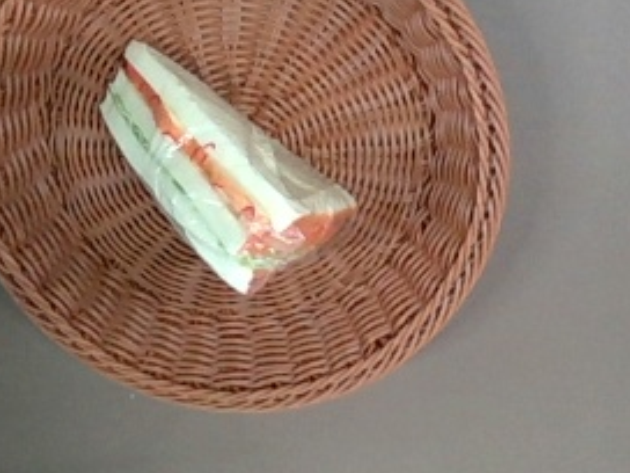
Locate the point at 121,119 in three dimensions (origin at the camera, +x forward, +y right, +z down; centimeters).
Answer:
(48.1, -10.3, -6.3)

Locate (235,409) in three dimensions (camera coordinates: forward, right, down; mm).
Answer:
(528, -46, 100)

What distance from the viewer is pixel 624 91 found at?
502mm

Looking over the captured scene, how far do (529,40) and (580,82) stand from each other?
38 mm

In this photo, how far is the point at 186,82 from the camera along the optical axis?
466 mm

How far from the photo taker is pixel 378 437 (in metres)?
0.587

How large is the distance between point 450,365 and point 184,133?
234mm

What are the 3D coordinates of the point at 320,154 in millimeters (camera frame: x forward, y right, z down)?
(512, 4, -47)

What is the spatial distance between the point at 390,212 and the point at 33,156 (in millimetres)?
206

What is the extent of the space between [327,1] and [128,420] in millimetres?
299

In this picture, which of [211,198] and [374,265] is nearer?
[211,198]

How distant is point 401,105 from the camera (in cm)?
50.1

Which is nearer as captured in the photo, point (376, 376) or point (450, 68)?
point (450, 68)

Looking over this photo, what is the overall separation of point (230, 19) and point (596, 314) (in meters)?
0.282

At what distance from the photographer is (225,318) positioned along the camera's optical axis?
1.812ft

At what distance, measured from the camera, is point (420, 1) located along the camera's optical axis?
439mm

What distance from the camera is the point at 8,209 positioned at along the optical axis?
50.4cm

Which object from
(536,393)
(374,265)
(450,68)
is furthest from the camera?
(536,393)

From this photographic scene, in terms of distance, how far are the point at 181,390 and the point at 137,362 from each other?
3.0cm

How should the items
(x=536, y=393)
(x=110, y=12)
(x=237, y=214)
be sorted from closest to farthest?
1. (x=237, y=214)
2. (x=110, y=12)
3. (x=536, y=393)

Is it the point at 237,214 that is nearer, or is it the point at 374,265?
the point at 237,214

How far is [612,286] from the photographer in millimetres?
542

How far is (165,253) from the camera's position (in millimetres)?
540
